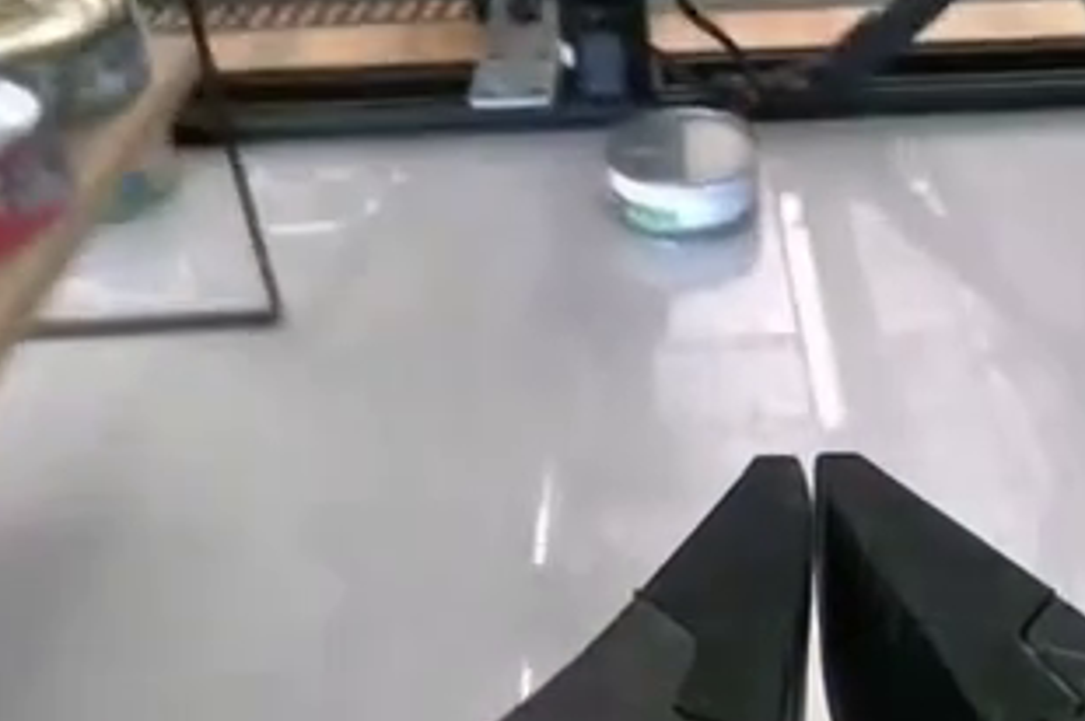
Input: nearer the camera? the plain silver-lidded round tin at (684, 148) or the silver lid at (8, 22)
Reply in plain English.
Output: Between the plain silver-lidded round tin at (684, 148) and the silver lid at (8, 22), the one that comes first in depth is the silver lid.
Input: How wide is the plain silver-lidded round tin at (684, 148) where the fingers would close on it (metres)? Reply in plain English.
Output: Measured across, the plain silver-lidded round tin at (684, 148) comes to 0.08 m.
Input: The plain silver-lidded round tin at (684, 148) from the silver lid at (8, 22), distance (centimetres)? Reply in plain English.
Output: Going straight from the plain silver-lidded round tin at (684, 148) to the silver lid at (8, 22) covers 33 cm.
